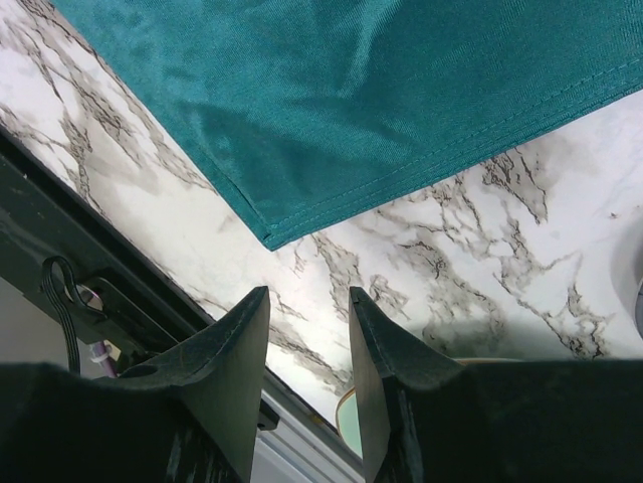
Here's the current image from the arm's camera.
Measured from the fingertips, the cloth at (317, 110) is 2.8 inches away.
